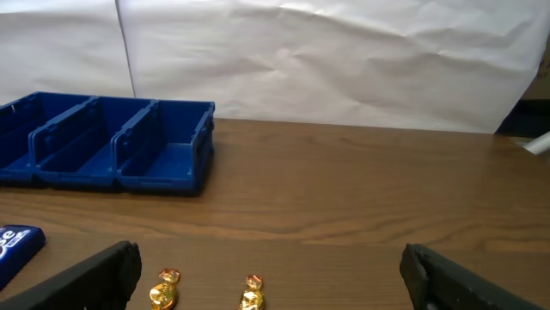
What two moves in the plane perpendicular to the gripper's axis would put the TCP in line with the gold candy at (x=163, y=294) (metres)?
0.097 m to the left, 0.144 m down
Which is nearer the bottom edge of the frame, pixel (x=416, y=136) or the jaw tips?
The jaw tips
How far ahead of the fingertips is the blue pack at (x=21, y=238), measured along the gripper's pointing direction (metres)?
Roughly 0.125 m
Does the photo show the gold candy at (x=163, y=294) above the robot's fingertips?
No
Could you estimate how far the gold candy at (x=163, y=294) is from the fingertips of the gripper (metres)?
Roughly 0.192 m
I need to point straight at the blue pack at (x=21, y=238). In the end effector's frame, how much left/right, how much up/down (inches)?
9.8 in to the left, 4.9 in down
